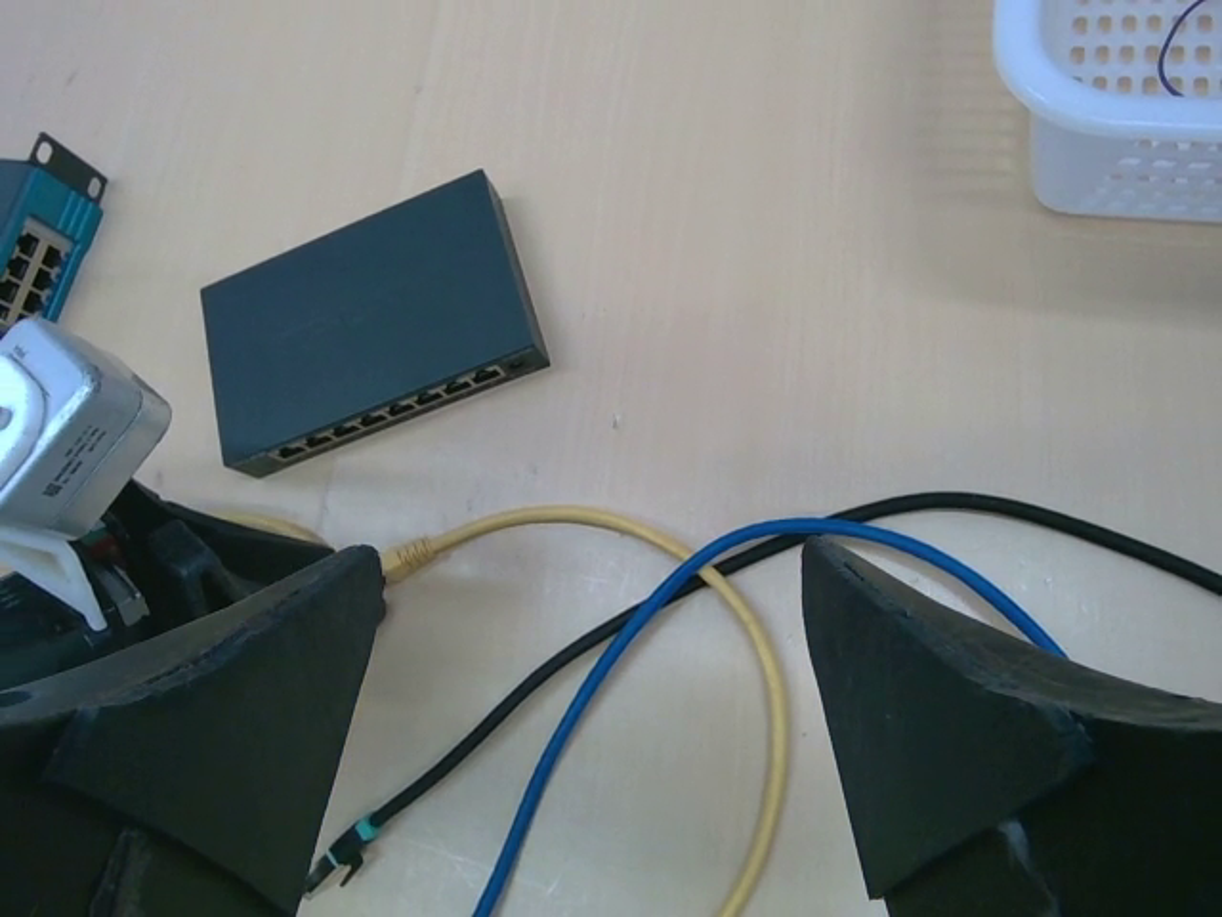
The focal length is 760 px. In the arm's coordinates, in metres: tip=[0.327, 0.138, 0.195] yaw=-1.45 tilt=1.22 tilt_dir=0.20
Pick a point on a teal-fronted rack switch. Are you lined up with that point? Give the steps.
Teal-fronted rack switch: at (52, 191)
Spot straight below the gripper: (697, 647)
Gap right in the image ≈ -0.337 m
Gap up in the image ≈ 0.249 m
Image right, in the arm's axes = (cos(yaw), sin(yaw)) = (cos(-1.45), sin(-1.45)) = (0.121, -0.993)
Image up, in the arm's axes = (-sin(yaw), cos(yaw)) = (0.993, 0.121)
Move = gap right × image right + gap up × image up = -0.337 × (0.121, -0.993) + 0.249 × (0.993, 0.121) = (0.206, 0.365) m
Target = tip + move = (0.327, 0.138) + (0.206, 0.365) = (0.533, 0.503) m
Length of the move = √(0.206² + 0.365²) = 0.419 m
Lined up (within 0.02 m)? 0.419 ≥ 0.02, so no
